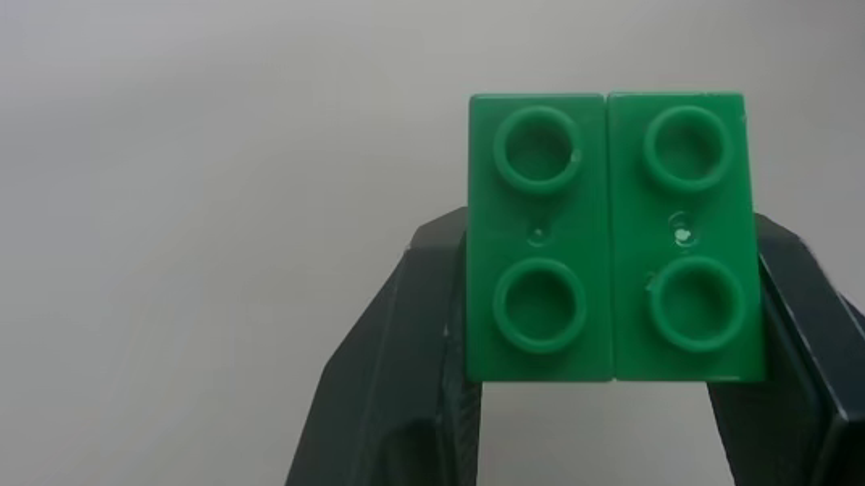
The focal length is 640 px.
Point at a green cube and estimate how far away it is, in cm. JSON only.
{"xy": [539, 210], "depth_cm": 7.4}
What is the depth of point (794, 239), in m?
0.080
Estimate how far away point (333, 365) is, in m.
0.064
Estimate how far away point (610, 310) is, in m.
0.072
